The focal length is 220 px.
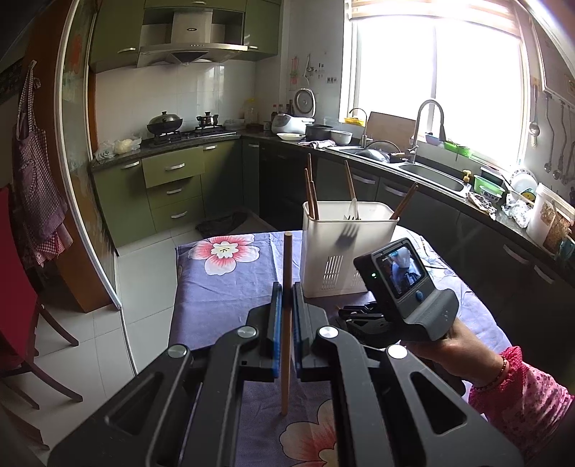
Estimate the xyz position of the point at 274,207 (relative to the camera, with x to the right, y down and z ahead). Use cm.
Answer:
(-8.8, -22.6, 175.6)

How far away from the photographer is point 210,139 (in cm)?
160.9

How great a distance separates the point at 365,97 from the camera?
1.495 metres

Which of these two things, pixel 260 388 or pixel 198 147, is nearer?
pixel 260 388

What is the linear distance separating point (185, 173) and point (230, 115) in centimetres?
105.9

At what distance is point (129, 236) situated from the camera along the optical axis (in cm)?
152.8

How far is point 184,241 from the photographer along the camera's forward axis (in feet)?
5.841

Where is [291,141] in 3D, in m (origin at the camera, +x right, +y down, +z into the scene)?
(0.040, -0.641, 1.420)

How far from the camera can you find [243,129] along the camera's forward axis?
6.955 feet

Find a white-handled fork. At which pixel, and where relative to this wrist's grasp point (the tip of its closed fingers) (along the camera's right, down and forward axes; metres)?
[353,206], offset (0.110, -0.081, 0.214)

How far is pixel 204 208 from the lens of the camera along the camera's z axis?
1.899 metres

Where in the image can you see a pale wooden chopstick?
(286, 259)

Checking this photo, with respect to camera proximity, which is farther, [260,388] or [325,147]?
[325,147]

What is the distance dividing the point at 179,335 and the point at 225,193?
1.792 m

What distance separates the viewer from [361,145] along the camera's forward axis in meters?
1.413

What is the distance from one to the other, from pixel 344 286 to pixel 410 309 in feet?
0.609

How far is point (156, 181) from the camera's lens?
4.595 feet

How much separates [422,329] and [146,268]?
1.770 m

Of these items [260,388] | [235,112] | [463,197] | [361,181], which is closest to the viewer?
[260,388]
